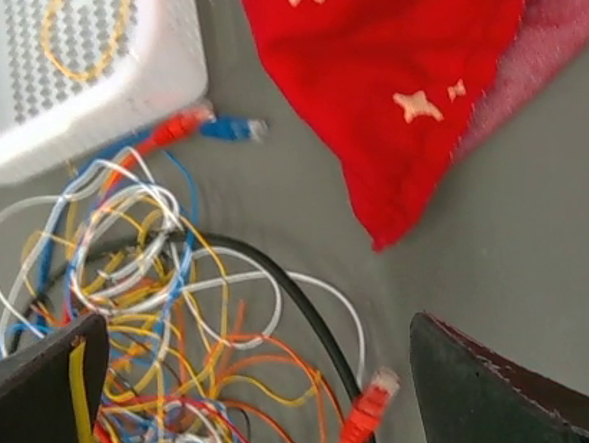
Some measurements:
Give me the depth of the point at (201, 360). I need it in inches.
Looks like 13.2 in.
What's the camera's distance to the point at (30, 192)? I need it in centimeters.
Close to 42.9 cm.
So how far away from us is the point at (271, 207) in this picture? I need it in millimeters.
Roughly 335 mm.
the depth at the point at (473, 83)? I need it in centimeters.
27.1 cm from the camera.
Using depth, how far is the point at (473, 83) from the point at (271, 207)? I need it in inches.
roughly 5.1 in
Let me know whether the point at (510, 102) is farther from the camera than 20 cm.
yes
